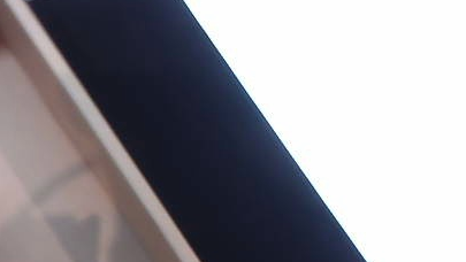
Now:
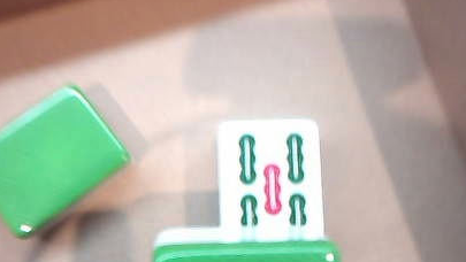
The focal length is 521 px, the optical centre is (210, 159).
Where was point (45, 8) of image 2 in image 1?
out of view
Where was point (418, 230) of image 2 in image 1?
[74, 249]
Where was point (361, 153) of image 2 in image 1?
[14, 200]
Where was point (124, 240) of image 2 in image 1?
out of view
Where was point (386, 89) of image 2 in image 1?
[24, 143]
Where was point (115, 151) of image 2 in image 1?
out of view
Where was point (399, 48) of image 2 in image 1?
[29, 109]
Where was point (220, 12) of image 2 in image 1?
out of view
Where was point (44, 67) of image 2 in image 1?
out of view
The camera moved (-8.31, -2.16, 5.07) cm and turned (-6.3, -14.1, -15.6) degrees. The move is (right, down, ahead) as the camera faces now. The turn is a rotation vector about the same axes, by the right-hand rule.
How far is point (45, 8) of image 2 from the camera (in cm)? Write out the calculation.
Same point in image 1: out of view, so can't triangulate
Depth by eye ≈ 19.6 cm
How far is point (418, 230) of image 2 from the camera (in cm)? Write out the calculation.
Same point in image 1: (74, 249)
Lens distortion: small
Corrected for the turn = (74, 249) rotated by (6.3, 14.1, 15.6) degrees = (194, 168)
Disparity in x = 194 - 418 = -224 px
Pixels from centre = 194 - 210 = -16 px
Depth = (focal length * move right - pixels from centre * move ahead) / disparity = (521 * (-8.31) - (-16) * 5.07) / (-224) = (-4329.51 - (-81.12)) / (-224) = -4248.39 / (-224) = 19.0 cm
